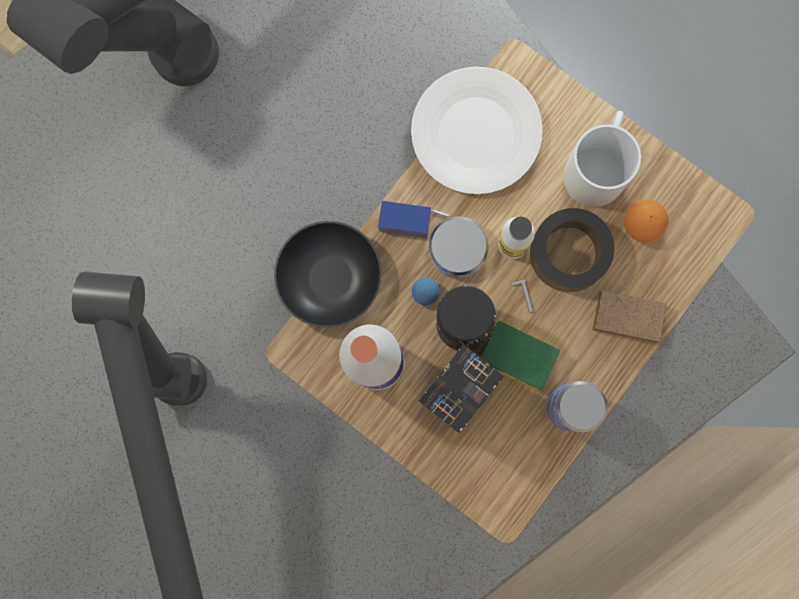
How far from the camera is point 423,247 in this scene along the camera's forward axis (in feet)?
4.677

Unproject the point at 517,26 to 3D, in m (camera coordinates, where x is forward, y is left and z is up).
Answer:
(1.462, -0.176, 0.407)

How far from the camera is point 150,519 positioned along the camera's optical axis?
3.571ft

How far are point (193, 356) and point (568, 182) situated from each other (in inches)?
23.20

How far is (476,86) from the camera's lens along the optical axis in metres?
1.442

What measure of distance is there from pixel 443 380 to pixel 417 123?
40.8 centimetres

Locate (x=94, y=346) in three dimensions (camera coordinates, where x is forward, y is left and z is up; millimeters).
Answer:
(1425, 442, -69)

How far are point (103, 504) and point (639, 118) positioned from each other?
150.1 centimetres

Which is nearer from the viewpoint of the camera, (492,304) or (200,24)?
(492,304)

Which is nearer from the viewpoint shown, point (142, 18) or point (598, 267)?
point (142, 18)

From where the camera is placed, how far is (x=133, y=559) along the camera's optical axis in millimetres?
1387

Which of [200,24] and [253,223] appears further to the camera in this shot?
[253,223]

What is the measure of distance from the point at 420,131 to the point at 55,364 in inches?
24.78

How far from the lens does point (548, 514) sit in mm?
1375

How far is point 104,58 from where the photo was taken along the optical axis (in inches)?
58.17

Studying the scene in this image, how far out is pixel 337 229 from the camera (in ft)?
4.606

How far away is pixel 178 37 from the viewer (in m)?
1.338

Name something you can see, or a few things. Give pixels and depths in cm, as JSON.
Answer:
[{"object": "hex key", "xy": [525, 292], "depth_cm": 140.6}, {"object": "jar", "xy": [465, 317], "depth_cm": 125.8}]
